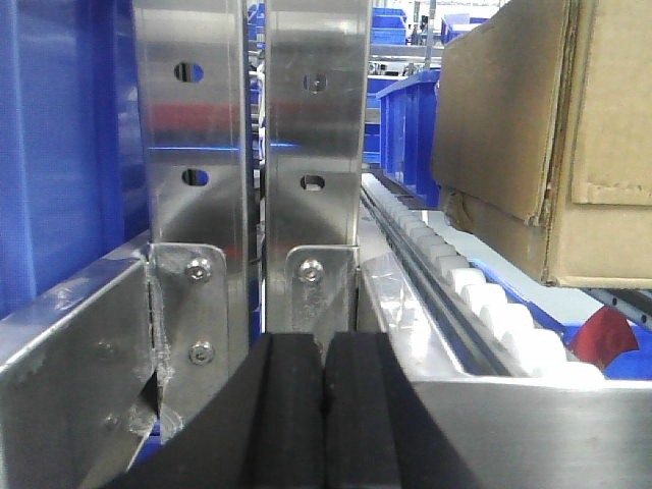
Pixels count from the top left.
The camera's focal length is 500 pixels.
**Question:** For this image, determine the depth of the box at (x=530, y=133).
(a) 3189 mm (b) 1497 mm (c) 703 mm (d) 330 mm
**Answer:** d

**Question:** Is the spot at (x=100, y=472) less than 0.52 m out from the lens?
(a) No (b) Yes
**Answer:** b

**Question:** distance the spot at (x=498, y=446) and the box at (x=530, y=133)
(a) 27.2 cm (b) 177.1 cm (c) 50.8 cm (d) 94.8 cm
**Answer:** a

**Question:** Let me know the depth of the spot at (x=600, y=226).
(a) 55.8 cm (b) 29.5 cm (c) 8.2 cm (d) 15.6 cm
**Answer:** b

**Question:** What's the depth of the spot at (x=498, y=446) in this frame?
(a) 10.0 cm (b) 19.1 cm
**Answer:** a

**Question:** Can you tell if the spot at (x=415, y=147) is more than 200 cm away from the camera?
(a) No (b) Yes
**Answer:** a

